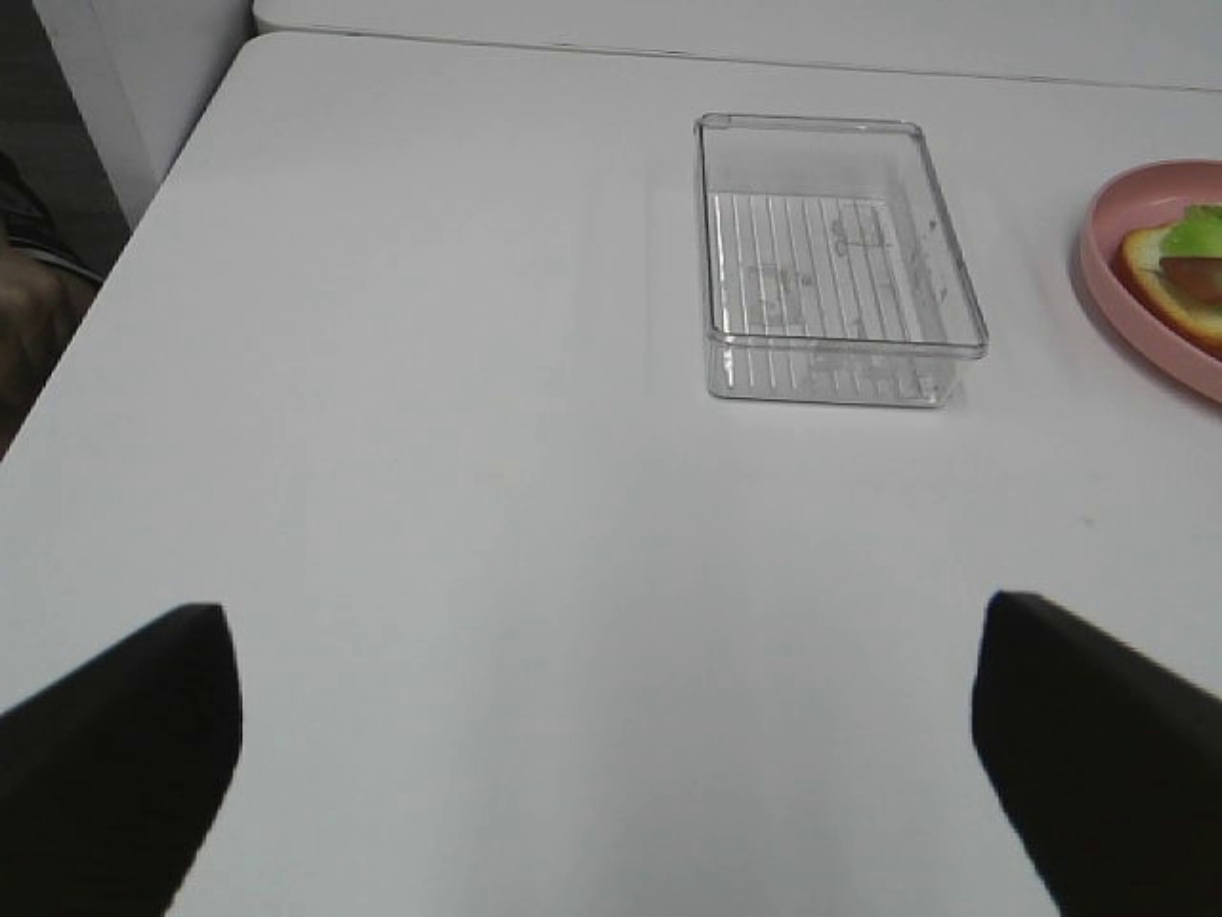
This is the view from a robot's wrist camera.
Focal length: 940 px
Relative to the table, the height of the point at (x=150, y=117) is 2.9 centimetres.
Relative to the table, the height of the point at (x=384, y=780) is 0.0 centimetres.
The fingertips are 24.3 centimetres off the table.
